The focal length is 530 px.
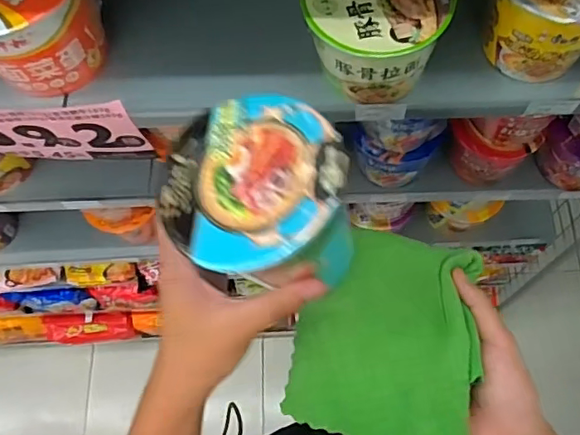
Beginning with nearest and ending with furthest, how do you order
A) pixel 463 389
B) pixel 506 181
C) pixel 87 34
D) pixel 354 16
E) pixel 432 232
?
pixel 463 389, pixel 354 16, pixel 87 34, pixel 506 181, pixel 432 232

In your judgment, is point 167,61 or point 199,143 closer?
point 199,143

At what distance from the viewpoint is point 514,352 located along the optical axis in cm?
36.5

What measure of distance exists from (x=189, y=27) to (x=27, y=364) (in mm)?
1304

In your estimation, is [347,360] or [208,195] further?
[347,360]

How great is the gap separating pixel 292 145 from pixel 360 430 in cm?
21.6

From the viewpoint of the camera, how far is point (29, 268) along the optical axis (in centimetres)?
117.2

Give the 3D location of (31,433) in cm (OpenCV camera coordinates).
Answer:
(-74.5, 63.8, 165.1)

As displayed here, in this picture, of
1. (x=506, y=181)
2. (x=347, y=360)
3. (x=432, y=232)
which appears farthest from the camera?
(x=432, y=232)

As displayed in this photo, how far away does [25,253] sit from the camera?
44.96 inches

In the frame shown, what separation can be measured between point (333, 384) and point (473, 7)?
442 millimetres

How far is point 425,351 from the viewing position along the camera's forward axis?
0.374m

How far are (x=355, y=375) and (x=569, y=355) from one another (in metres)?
1.420

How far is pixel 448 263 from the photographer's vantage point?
399 mm

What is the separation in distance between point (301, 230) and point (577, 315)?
1.600 meters

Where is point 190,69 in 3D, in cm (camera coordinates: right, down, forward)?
(-14.1, -21.8, 82.4)

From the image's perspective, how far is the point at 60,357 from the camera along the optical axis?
1698 mm

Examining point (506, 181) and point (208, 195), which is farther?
point (506, 181)

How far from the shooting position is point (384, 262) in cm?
41.3

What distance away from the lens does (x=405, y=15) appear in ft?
1.597

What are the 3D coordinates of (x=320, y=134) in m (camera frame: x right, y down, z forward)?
(0.018, -0.046, 0.299)

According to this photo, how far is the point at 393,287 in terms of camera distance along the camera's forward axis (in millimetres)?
403

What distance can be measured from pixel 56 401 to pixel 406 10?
63.29 inches
